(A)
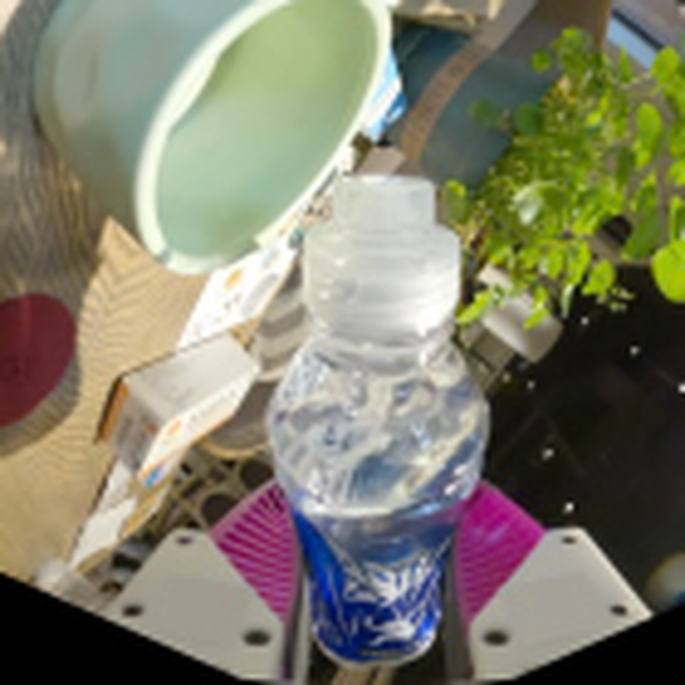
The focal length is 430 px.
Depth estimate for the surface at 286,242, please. approx. 40.1cm
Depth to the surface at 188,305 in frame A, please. approx. 31.8cm
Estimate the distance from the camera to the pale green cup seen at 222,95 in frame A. approx. 15.4cm
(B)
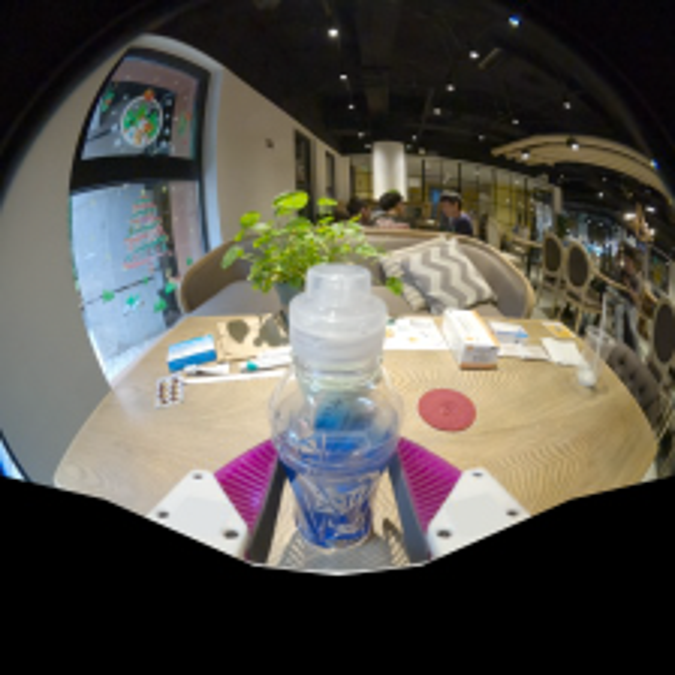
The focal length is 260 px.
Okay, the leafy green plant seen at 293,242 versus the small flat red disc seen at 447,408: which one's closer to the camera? the small flat red disc
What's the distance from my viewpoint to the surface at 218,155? approx. 146.9cm
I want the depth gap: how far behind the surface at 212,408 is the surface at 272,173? approx. 214.4cm
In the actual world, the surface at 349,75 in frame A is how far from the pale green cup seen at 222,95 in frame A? approx. 5.8cm
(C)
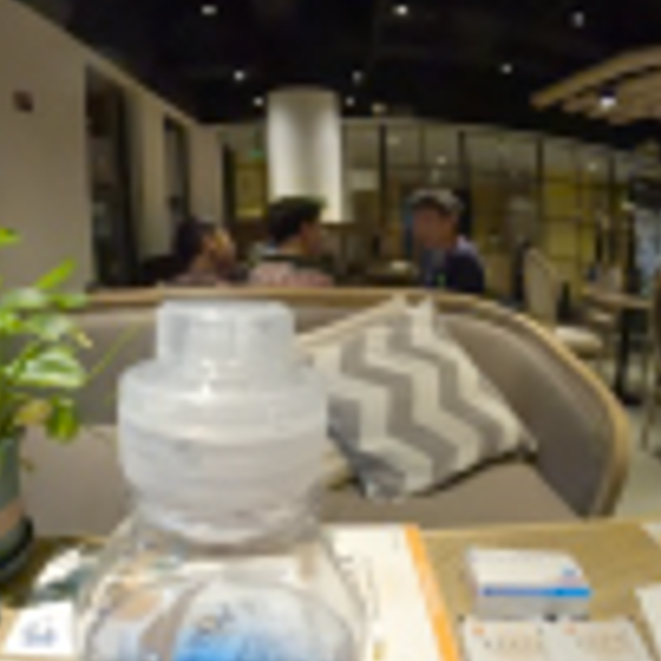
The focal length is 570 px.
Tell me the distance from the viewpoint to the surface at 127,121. approx. 414.9cm
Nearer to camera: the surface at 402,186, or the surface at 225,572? the surface at 225,572
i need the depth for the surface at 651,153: approx. 544.3cm
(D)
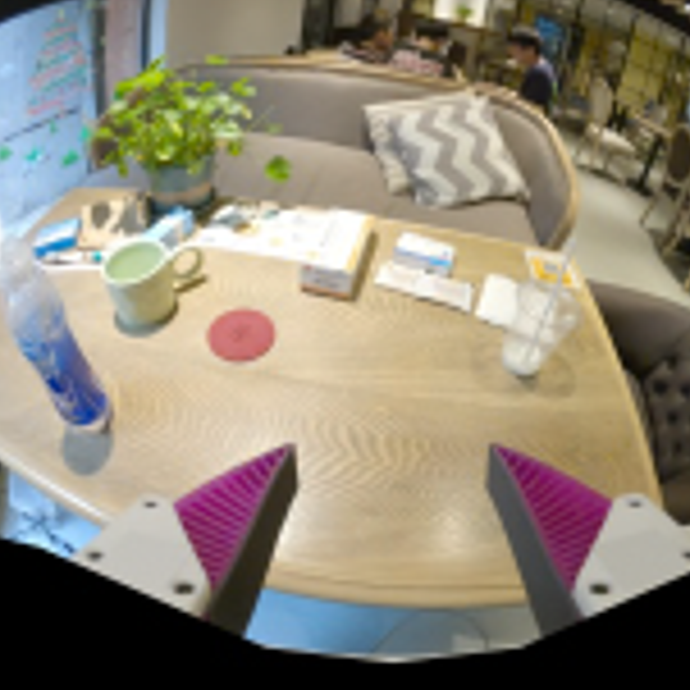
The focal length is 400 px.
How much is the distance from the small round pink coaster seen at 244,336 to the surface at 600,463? approx. 49.7cm
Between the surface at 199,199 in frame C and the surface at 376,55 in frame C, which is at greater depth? the surface at 199,199 in frame C
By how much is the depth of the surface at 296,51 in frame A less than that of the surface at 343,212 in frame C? 527.6cm
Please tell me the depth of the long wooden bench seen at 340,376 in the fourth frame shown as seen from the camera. approx. 49.4cm
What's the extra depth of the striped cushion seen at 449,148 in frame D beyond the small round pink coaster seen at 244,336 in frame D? approx. 69.6cm
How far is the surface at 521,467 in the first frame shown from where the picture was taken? approx. 435.7cm
